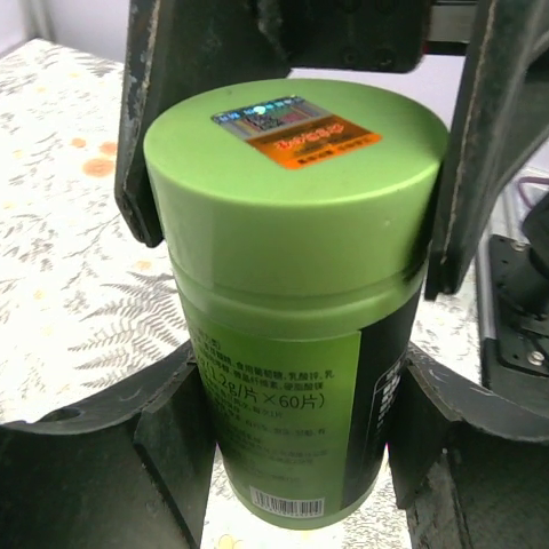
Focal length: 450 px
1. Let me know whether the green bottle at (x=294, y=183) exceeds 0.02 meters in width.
Yes.
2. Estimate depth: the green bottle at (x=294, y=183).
6.1 centimeters.
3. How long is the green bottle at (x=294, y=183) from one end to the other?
10.3 centimeters.
